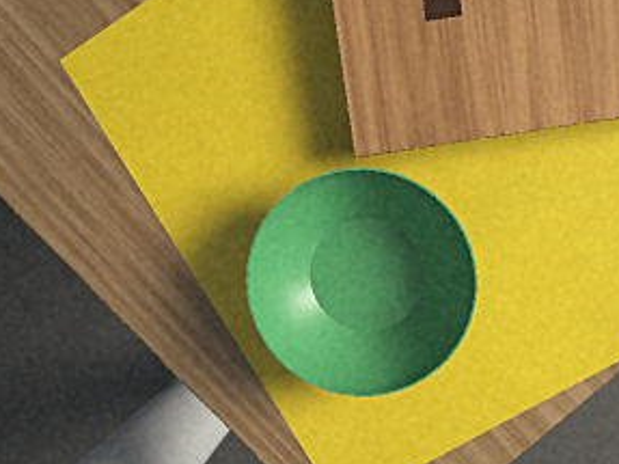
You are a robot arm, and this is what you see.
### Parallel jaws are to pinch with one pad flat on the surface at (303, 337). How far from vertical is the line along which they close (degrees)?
47

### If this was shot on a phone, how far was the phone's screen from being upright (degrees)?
79

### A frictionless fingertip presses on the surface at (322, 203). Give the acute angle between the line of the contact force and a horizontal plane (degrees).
44

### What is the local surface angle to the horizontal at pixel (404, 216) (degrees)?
40

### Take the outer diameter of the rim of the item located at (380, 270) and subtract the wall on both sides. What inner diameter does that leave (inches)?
5

